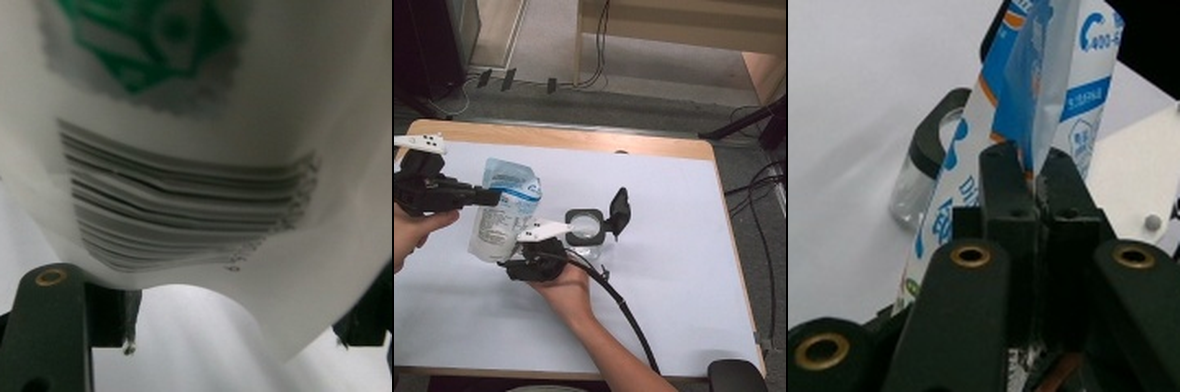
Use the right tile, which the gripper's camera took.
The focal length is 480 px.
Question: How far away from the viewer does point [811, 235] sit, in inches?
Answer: Relative to the camera, point [811, 235] sits at a depth of 12.1 in.

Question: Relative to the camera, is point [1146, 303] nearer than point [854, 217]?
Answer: yes

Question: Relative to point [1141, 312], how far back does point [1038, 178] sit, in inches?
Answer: Along the optical axis, point [1038, 178] is offset behind point [1141, 312] by 1.4 in.

